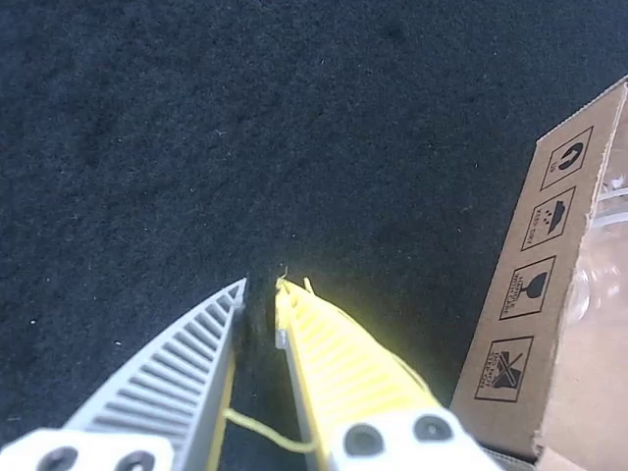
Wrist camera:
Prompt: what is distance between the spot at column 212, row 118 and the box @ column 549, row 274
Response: Roughly 0.142 m.

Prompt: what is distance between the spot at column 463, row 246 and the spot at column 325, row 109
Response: Roughly 0.087 m.

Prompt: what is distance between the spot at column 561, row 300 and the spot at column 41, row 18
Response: Roughly 0.225 m.

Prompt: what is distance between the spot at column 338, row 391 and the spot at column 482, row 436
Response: Roughly 0.079 m.

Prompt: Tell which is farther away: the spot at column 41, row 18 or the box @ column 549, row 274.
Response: The spot at column 41, row 18.

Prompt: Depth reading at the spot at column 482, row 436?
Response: Roughly 0.143 m.

